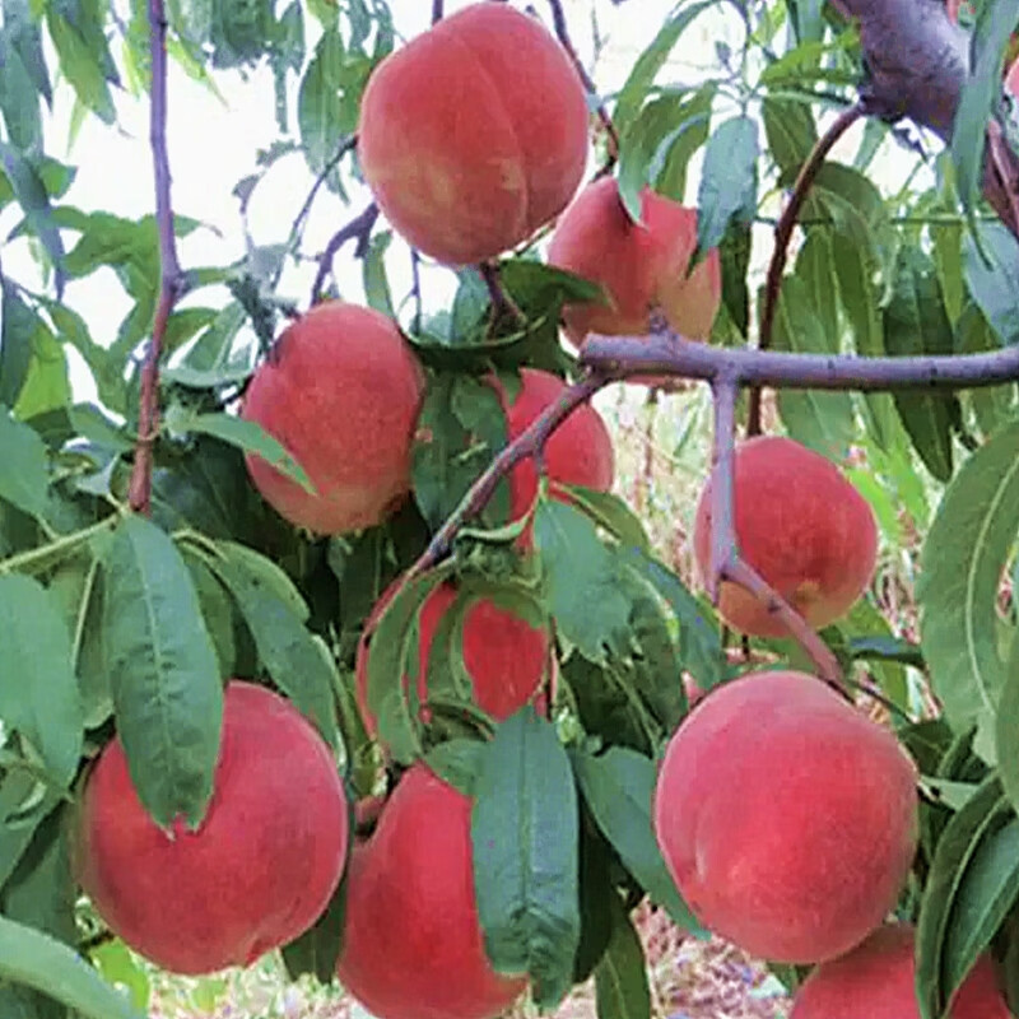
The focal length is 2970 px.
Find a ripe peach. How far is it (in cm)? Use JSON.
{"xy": [786, 817], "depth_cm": 80.0}
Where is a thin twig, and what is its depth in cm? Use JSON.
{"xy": [787, 236], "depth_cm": 105.3}
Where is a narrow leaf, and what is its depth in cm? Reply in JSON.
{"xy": [162, 671], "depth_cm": 80.7}
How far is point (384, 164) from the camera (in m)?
1.040
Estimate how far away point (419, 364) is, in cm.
103.0
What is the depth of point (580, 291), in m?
1.042
